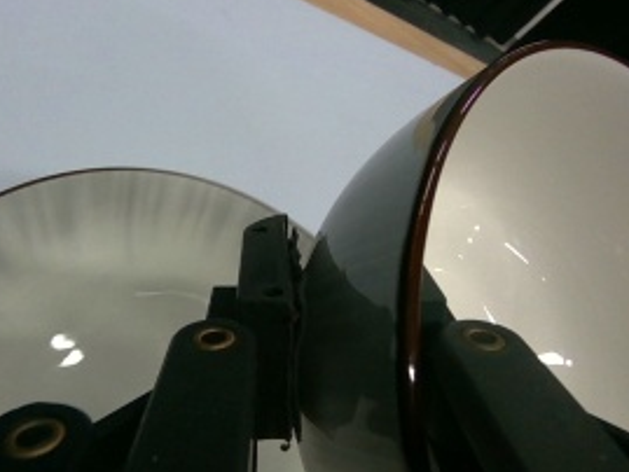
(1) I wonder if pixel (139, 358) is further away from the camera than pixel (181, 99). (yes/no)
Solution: No.
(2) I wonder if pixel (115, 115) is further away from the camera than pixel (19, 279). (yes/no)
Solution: Yes.
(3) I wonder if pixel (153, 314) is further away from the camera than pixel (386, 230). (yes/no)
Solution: Yes.
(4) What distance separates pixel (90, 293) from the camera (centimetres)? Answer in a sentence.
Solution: As far as I can tell, pixel (90, 293) is 16.3 cm from the camera.
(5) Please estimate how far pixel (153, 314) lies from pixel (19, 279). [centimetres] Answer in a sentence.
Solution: The real-world distance between pixel (153, 314) and pixel (19, 279) is approximately 4.6 cm.
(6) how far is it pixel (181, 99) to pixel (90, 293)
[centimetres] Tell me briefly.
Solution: distance from pixel (181, 99) to pixel (90, 293) is roughly 12.4 cm
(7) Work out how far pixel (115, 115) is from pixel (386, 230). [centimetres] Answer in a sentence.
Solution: A string stretched from pixel (115, 115) to pixel (386, 230) would measure 17.7 cm.
